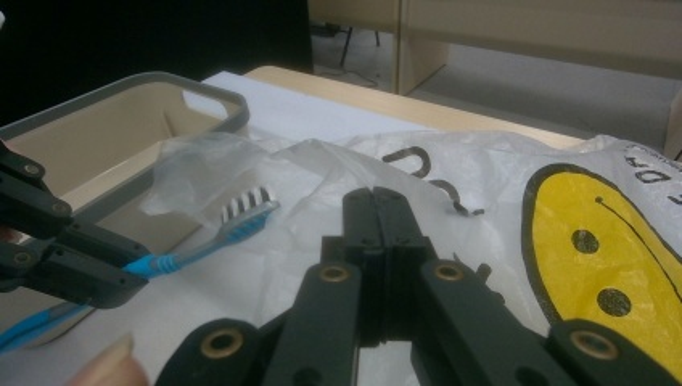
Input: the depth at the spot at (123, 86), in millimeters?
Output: about 404 millimeters
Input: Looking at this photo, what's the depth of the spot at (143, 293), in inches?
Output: about 11.2 inches
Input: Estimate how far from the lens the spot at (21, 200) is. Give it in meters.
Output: about 0.147 meters
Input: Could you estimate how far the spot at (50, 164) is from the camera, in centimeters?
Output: about 37.3 centimeters
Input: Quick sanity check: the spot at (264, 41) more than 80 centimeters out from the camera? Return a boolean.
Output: true
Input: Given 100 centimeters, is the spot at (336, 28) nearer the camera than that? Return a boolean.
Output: false
